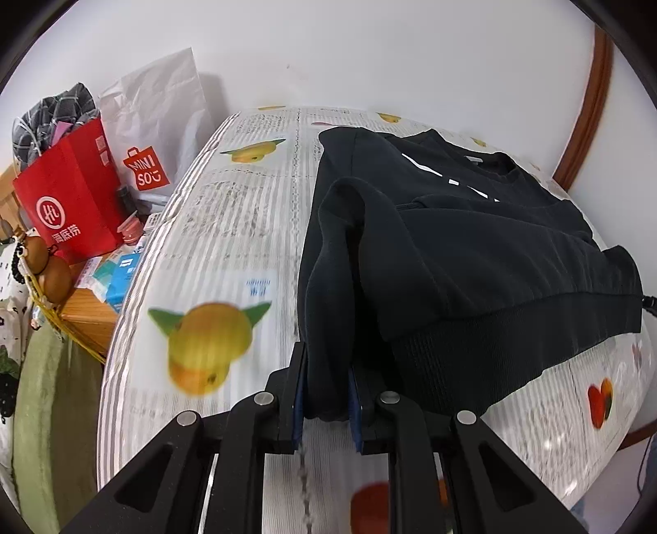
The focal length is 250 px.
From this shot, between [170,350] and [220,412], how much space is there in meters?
0.050

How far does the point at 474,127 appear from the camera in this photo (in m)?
0.458

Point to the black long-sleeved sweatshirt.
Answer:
(472,255)

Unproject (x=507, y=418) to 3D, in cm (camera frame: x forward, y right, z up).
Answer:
(11.7, 11.9, -8.7)

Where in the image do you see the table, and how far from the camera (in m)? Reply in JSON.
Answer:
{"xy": [230, 246], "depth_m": 0.185}

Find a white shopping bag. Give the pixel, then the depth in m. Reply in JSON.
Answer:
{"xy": [160, 123], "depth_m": 0.302}

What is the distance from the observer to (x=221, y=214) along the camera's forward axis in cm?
20.6

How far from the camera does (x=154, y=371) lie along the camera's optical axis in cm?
12.1

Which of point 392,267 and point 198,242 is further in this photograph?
point 198,242

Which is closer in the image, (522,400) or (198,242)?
(522,400)

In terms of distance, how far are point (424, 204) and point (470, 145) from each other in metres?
0.418

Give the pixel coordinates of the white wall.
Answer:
[369,54]

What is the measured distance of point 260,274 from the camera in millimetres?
172

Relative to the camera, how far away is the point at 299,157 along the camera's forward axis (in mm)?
276

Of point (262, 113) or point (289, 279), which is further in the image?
point (262, 113)

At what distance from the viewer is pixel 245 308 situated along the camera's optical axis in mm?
155

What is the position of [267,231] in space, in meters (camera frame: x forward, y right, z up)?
(0.198, -0.047, 0.044)

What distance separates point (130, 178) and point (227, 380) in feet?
1.624

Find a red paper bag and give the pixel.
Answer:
[69, 205]

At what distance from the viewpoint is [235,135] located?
12.42 inches

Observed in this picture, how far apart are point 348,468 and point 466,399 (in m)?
0.071

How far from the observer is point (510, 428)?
11.2 centimetres
